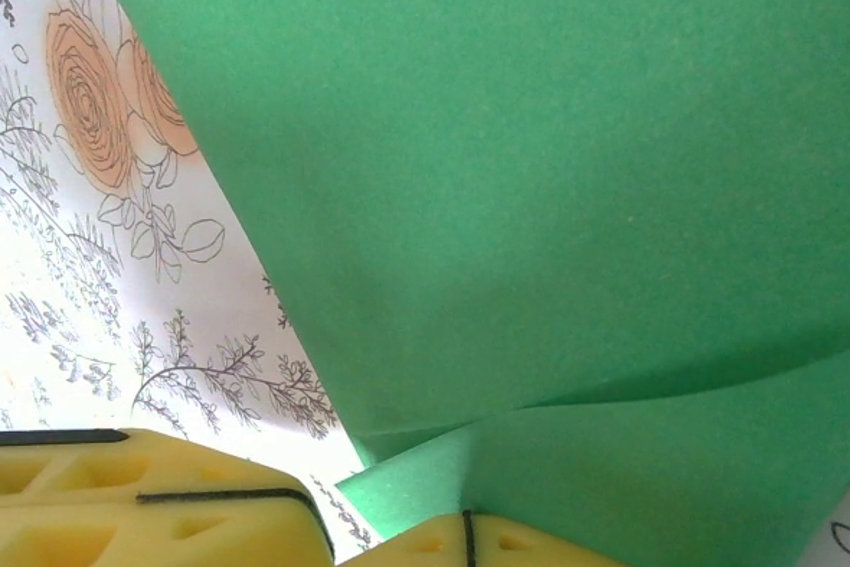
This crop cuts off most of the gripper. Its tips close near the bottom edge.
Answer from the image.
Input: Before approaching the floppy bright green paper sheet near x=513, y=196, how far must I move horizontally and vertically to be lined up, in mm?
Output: 4 mm to the right; 58 mm up.
